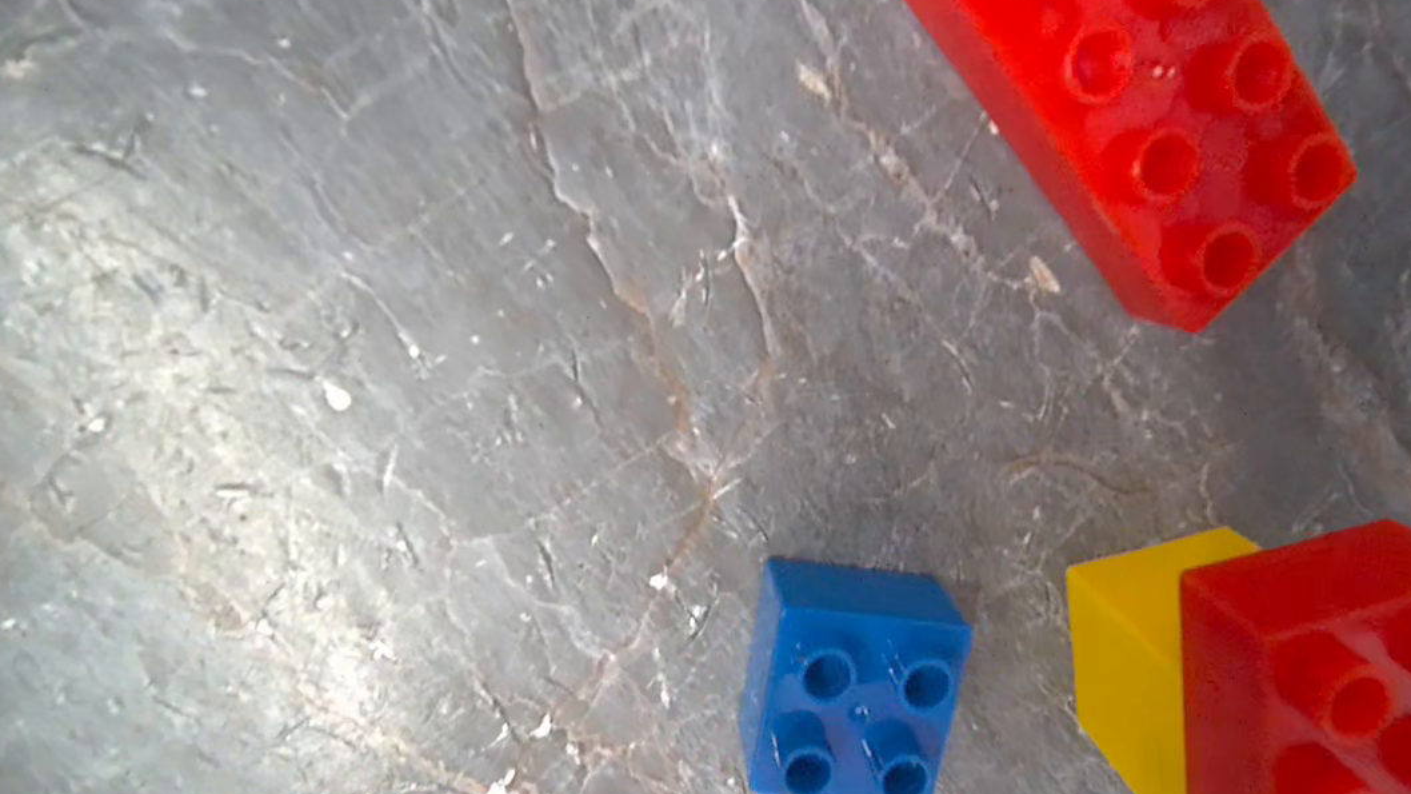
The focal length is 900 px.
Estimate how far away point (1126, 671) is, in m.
0.15
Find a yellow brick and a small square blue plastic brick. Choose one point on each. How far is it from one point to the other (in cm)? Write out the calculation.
Yellow brick: at (1124, 594), depth ≈ 15.0 cm
Small square blue plastic brick: at (858, 654), depth ≈ 14.1 cm
Gap in the image plane ≈ 4.6 cm
Depth gap = 15.0 − 14.1 = 0.9 cm
Distance = √(gap in the image plane² + depth gap²) = √(4.6² + 0.9²) = 4.7 cm
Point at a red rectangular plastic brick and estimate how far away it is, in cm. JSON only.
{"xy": [1088, 4], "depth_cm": 11.7}
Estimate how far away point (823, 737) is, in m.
0.14
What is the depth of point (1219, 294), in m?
0.13
